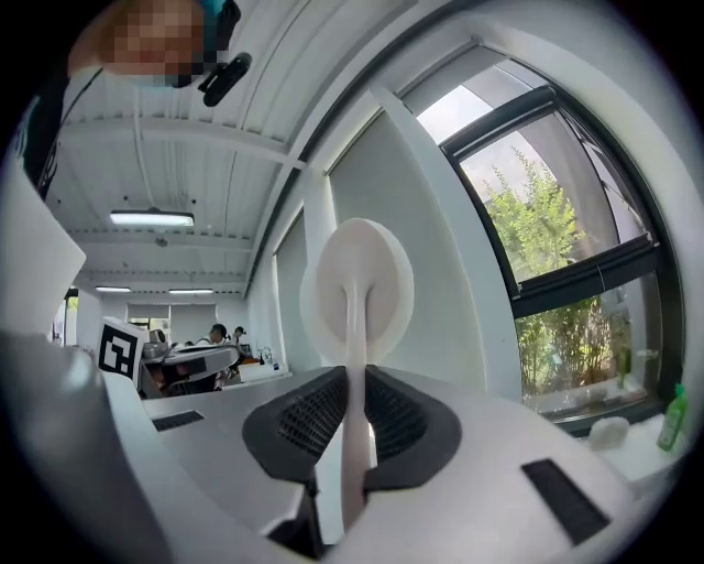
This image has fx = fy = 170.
Of the two, the spot at pixel <460, 280> and the spot at pixel <253, 179>, which is closest to the camera? -> The spot at pixel <460, 280>.
What's the straight distance from the spot at pixel <253, 179> over to the spot at pixel <315, 147>? -> Approx. 3.8 feet.
Could you estimate how far the spot at pixel <353, 176> is from the camera? -> Approx. 4.6 feet.
Hey, which is nearer the camera, the spot at pixel <426, 345> or the spot at pixel <228, 166>? -> The spot at pixel <426, 345>.
Who's closer to the camera, the spot at pixel <427, 280> or the spot at pixel <315, 147>? -> The spot at pixel <427, 280>.
Between the spot at pixel <353, 176> and the spot at pixel <228, 166>, what's the distance? -> Approx. 6.2 feet.
What's the distance between the spot at pixel <426, 345> and the spot at pixel <427, 280>? -> Approx. 1.2 feet.
